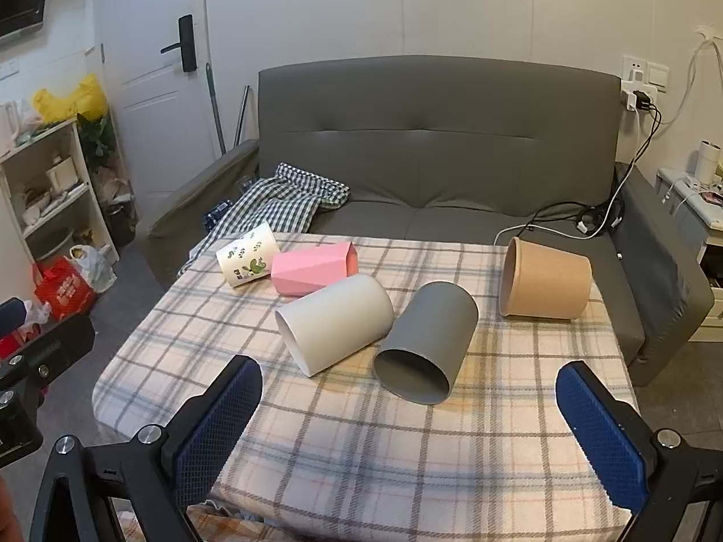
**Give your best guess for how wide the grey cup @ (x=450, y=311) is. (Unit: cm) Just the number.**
6.6

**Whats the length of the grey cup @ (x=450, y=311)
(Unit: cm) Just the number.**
11.7

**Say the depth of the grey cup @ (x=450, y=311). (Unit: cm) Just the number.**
31.0

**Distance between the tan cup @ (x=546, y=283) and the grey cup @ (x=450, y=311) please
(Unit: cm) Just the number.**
11.0

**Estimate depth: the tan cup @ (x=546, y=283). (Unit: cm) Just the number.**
34.3

